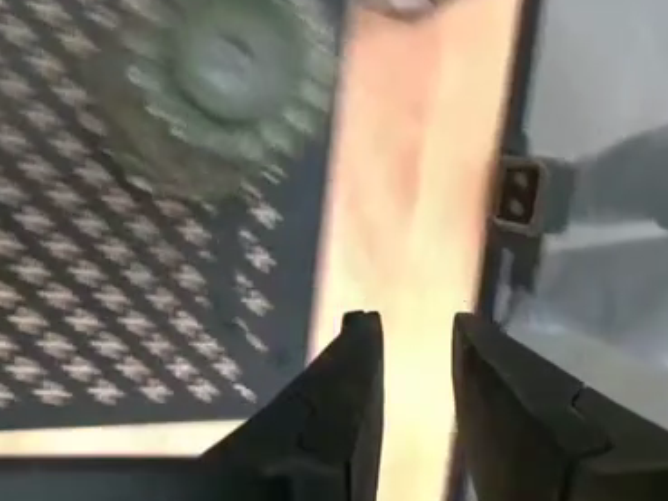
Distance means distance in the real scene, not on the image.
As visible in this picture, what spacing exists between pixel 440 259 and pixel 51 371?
0.866ft

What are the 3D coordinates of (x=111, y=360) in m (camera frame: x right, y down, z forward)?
(-0.075, 0.037, 0.203)

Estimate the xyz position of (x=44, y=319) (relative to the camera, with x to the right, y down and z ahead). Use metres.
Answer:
(-0.093, 0.022, 0.195)

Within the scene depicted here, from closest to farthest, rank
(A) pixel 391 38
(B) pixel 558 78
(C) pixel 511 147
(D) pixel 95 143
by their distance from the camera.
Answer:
(D) pixel 95 143 → (A) pixel 391 38 → (C) pixel 511 147 → (B) pixel 558 78

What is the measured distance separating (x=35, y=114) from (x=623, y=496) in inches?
7.50

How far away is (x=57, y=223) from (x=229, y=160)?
0.192 ft

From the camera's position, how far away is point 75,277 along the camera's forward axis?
0.196 meters

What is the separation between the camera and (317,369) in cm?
8.1

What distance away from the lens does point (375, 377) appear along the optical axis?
0.081 m

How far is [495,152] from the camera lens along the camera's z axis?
401mm

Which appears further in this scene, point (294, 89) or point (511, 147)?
point (511, 147)

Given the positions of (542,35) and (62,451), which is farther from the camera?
(542,35)

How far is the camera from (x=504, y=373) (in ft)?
0.257

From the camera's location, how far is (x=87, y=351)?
201 mm

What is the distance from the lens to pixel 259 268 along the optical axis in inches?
8.50

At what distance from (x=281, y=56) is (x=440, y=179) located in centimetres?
20.6

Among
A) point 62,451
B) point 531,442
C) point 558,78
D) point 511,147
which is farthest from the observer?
point 558,78

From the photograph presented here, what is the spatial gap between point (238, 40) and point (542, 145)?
1275 millimetres

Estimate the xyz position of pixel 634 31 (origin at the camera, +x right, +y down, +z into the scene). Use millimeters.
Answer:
(740, -539, 1385)

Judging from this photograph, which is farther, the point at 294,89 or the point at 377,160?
the point at 377,160

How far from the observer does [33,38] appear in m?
0.182

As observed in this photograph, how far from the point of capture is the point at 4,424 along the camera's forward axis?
196mm

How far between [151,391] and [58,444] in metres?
0.161
